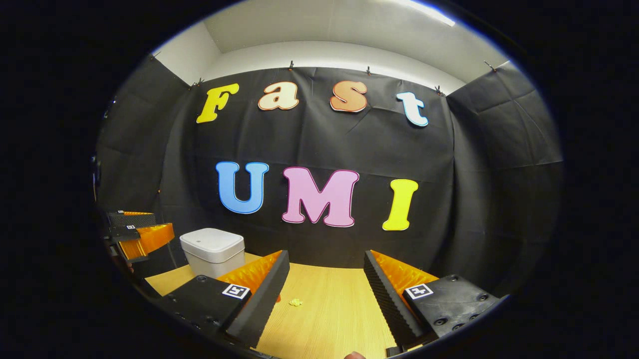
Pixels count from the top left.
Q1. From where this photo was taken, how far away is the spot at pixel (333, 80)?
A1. 0.736 meters.

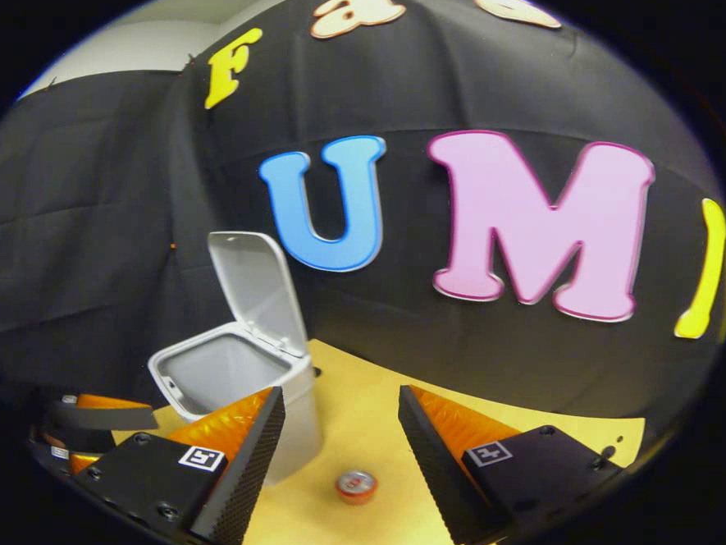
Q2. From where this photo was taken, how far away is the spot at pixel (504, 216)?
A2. 0.336 meters.

